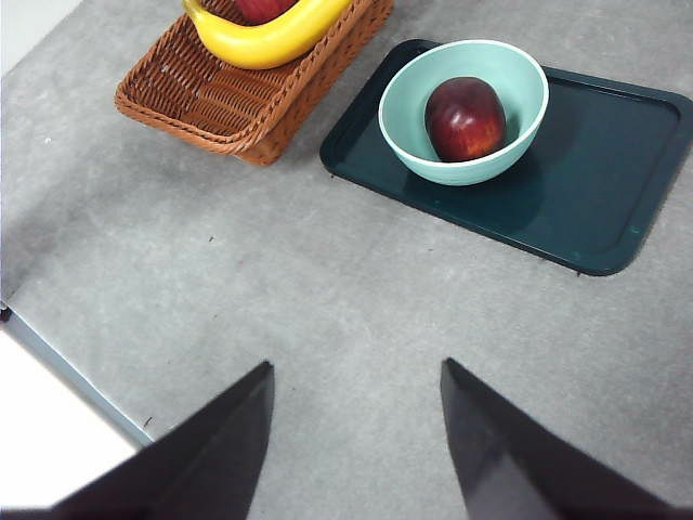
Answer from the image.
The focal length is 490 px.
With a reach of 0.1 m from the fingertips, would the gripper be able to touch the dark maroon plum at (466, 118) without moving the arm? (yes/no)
No
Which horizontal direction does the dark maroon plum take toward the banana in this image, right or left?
Left
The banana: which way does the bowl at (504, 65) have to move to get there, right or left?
Left
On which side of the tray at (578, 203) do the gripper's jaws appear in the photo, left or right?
Left
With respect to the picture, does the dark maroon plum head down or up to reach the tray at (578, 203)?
Down
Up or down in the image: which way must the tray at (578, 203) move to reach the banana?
Up
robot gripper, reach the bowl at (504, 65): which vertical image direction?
Up
